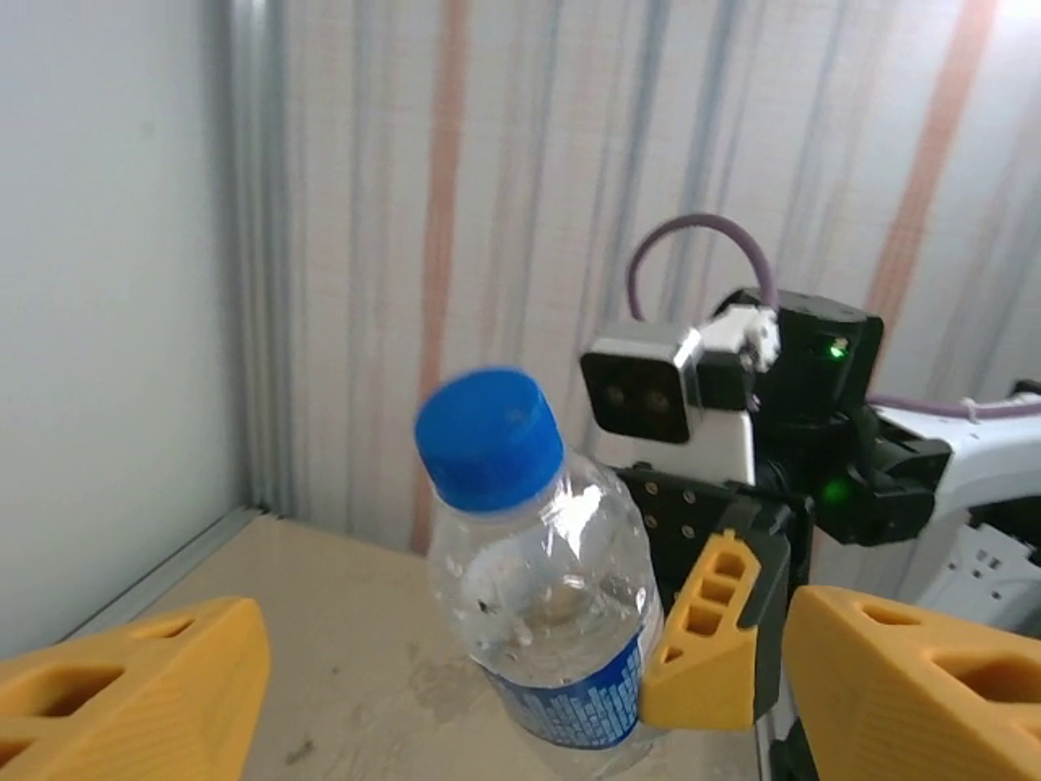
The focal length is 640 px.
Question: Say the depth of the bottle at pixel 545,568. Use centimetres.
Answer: 14.5 cm

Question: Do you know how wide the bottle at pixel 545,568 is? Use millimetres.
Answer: 57 mm

